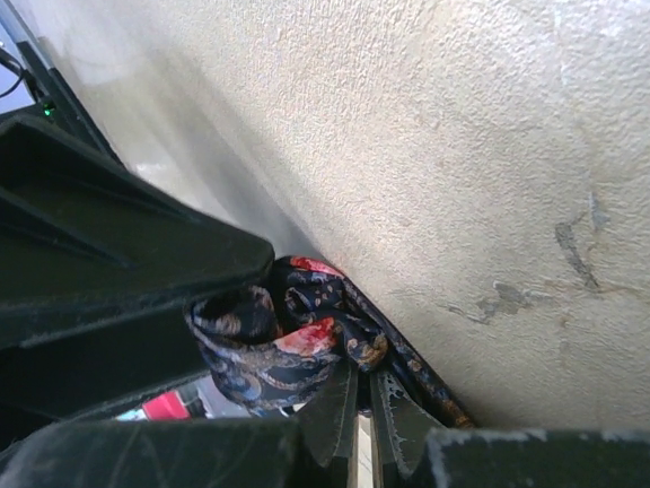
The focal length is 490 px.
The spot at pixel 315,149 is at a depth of 12.3 centimetres.
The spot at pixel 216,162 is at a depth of 19.7 centimetres.
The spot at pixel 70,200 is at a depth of 14.5 centimetres.
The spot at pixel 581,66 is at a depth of 5.6 centimetres.
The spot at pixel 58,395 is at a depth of 16.5 centimetres.
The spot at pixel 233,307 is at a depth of 14.0 centimetres.
